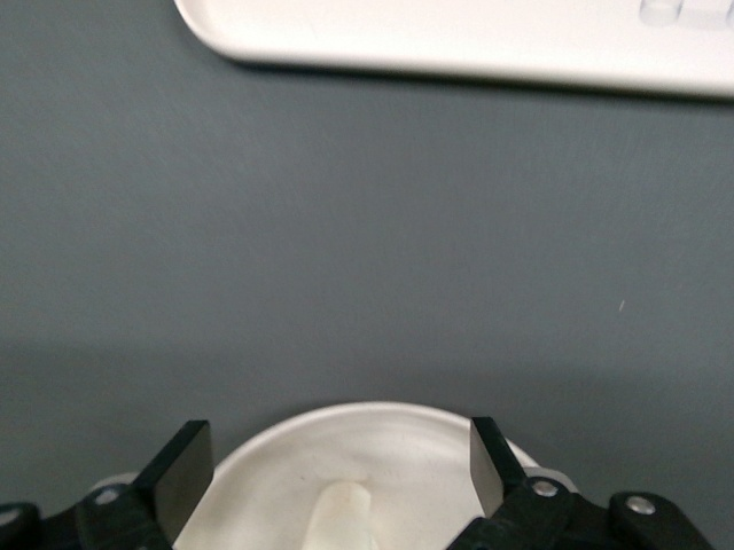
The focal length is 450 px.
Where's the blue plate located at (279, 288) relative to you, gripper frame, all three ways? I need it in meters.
Not in view
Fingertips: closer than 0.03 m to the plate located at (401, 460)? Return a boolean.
False
